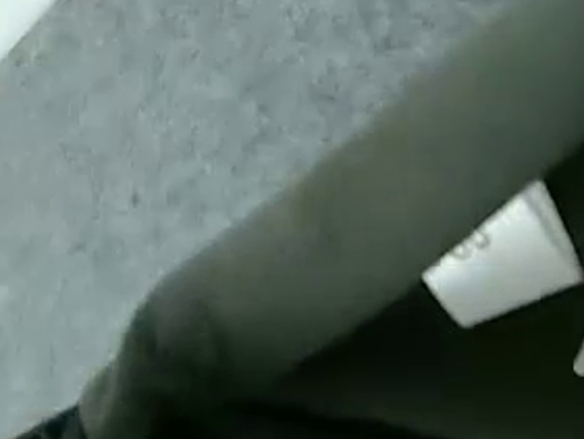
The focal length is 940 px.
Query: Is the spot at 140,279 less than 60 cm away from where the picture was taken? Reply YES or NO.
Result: YES.
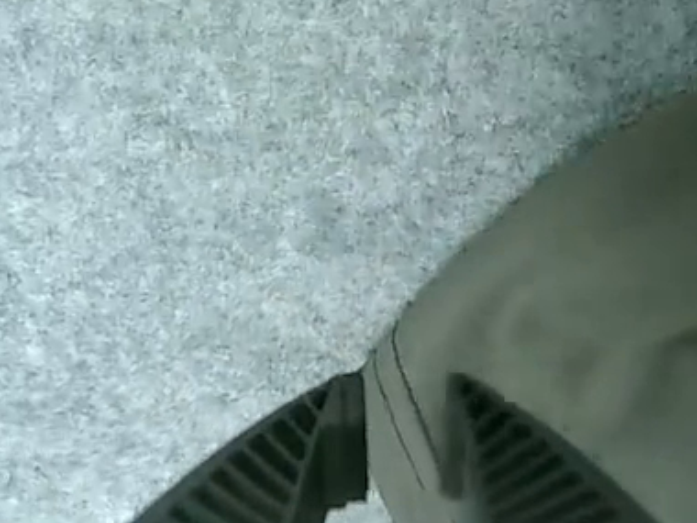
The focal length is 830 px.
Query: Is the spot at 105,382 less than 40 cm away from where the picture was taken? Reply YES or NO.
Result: YES.
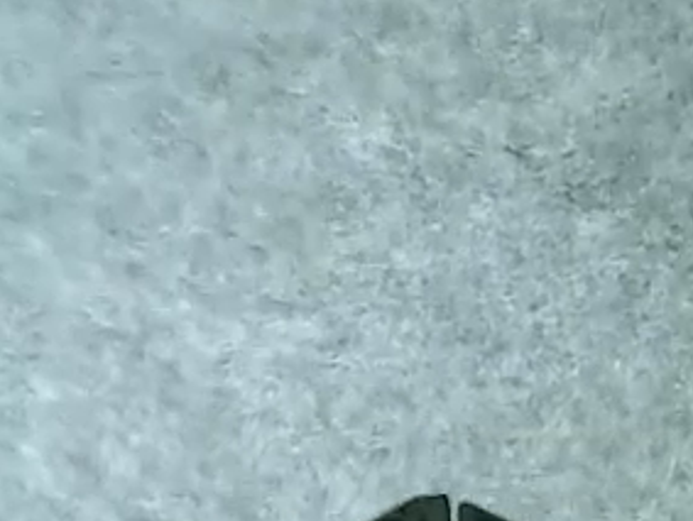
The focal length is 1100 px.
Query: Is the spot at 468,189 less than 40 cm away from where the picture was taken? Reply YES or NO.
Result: YES.
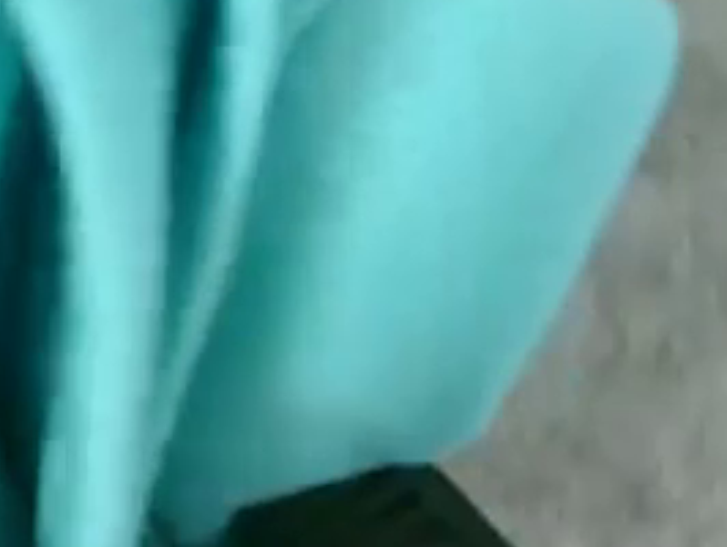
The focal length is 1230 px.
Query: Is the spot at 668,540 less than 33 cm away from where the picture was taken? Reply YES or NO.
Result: YES.
